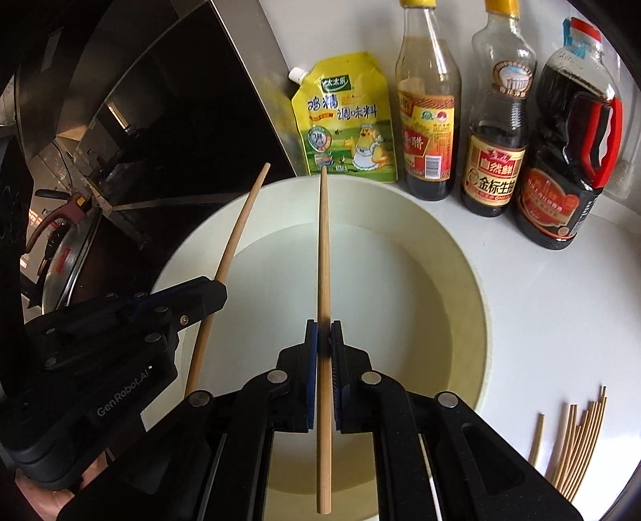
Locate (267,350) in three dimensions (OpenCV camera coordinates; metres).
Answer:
(-0.048, 0.069, 0.206)

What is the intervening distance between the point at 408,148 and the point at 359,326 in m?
0.188

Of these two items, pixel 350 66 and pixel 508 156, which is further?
pixel 350 66

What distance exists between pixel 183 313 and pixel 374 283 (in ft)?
0.511

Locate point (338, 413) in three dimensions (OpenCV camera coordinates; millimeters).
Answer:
(5, 44, 69)

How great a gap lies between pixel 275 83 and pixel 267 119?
0.053m

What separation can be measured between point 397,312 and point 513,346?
12.0 cm

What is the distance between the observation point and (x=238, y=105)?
22.2 cm

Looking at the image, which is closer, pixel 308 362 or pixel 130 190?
pixel 308 362

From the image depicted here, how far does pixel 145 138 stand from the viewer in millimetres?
310

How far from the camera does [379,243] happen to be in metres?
0.231

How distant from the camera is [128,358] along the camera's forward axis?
0.198ft

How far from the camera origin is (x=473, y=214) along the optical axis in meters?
0.247

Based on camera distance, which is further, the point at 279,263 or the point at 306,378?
the point at 279,263

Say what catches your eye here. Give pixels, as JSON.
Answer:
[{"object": "pot lid", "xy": [68, 257]}, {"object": "counter", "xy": [561, 305]}]

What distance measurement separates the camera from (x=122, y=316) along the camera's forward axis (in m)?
0.098

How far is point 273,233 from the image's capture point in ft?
0.898

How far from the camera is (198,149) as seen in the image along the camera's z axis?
302 millimetres
